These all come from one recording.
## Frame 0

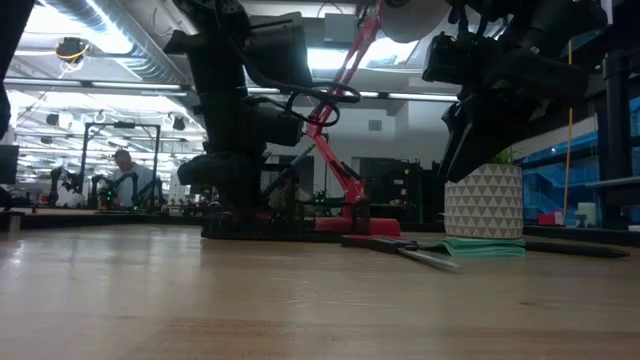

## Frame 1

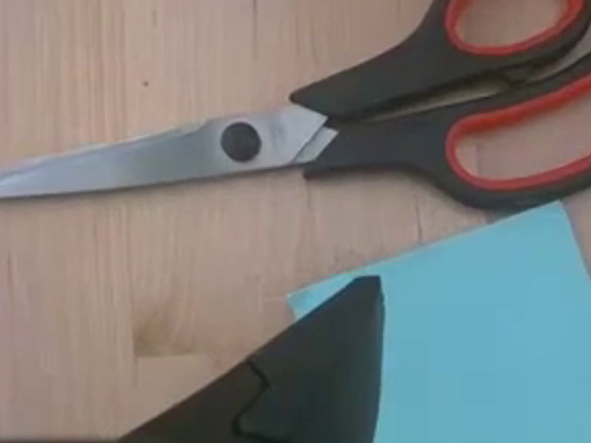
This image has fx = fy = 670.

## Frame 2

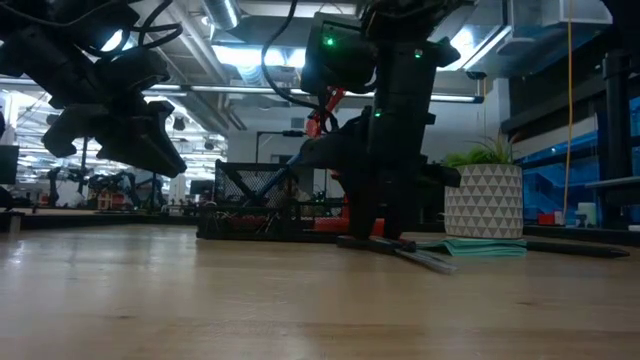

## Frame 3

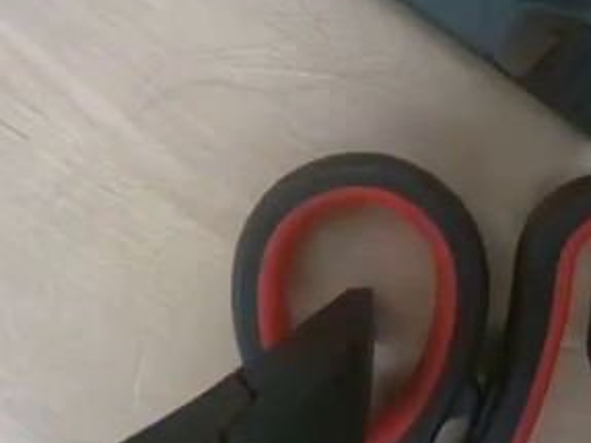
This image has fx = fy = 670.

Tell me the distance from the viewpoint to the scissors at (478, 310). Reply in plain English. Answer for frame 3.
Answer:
In camera coordinates, the scissors at (478, 310) have a depth of 85 mm.
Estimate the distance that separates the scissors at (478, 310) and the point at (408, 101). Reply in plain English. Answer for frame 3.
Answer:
distance from the scissors at (478, 310) to the point at (408, 101) is roughly 30 mm
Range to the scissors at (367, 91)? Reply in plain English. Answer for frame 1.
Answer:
The camera's distance to the scissors at (367, 91) comes out to 178 mm.
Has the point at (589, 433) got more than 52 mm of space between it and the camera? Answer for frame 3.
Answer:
Yes.
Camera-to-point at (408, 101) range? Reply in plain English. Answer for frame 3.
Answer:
The distance between the lens and the point at (408, 101) is 91 mm.
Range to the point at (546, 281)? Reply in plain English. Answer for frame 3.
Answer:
Along the camera's viewing axis, the point at (546, 281) is 82 mm out.
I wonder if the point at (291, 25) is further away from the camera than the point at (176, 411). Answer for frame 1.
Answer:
Yes.
